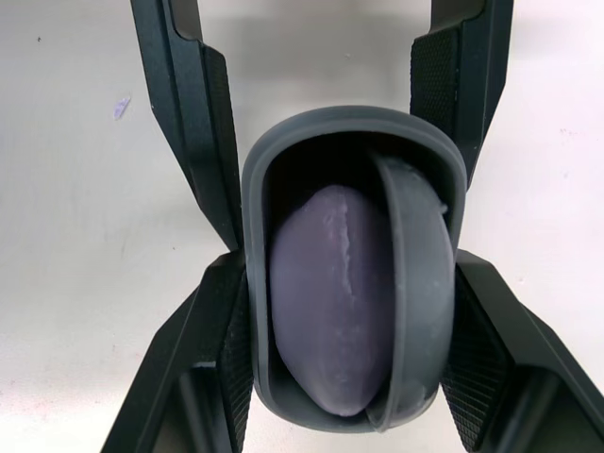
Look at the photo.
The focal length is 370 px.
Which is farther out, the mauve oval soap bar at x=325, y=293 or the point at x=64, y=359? the point at x=64, y=359
